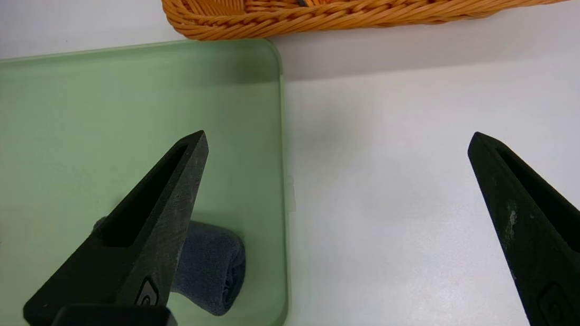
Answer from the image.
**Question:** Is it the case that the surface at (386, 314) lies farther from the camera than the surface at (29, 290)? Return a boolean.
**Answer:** False

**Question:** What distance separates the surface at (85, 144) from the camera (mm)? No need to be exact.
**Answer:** Roughly 343 mm.

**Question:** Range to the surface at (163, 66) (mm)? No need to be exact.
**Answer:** Roughly 336 mm.

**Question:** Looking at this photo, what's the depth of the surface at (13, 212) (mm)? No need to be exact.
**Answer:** Roughly 351 mm.

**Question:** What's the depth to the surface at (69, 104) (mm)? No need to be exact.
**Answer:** Roughly 351 mm.

